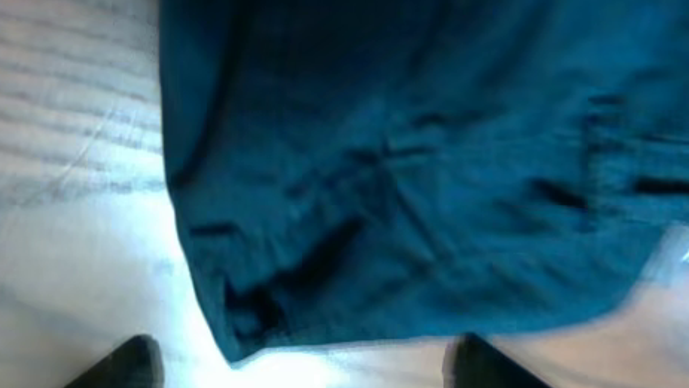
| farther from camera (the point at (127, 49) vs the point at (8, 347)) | the point at (8, 347) |
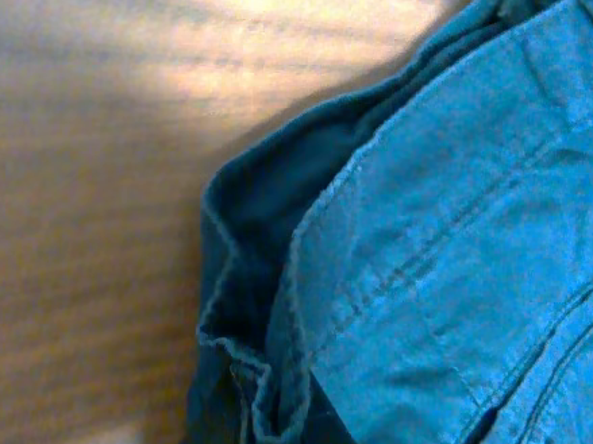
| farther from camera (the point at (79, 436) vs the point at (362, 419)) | the point at (362, 419) |
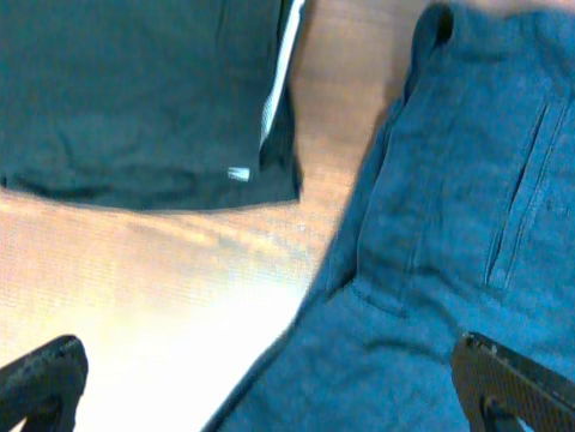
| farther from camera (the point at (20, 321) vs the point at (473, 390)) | the point at (20, 321) |
